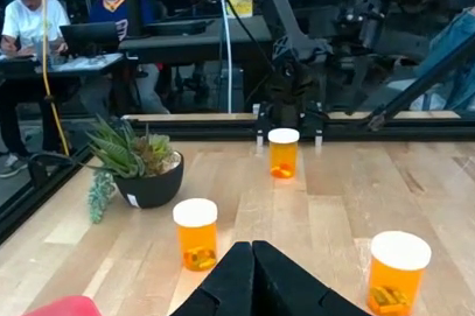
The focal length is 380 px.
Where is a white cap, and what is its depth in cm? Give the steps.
Pixel: (195, 211)
Edges: (173, 212), (216, 212)
Apparent size = 216 - 173 = 43 px
True size ≈ 4.4 cm
Distance from the camera = focal length * true size / apparent size = 380 * 4.4 / 43 = 38.9 cm
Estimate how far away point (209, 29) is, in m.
1.063
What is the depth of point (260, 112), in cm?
71.2
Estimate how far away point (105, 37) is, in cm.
202.1
